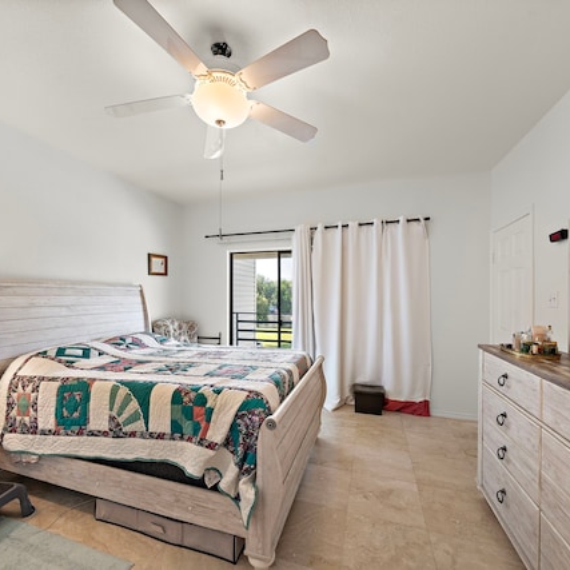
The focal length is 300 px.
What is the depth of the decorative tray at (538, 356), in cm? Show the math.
Edge pixels: (498, 348), (560, 359)
True size ≈ 33.8 cm
Apparent size = sqrt((560 - 498)^2 + (359 - 348)^2) = 63 px
Depth = focal length * true size / apparent size = 300 * 33.8 / 63 = 161.0 cm
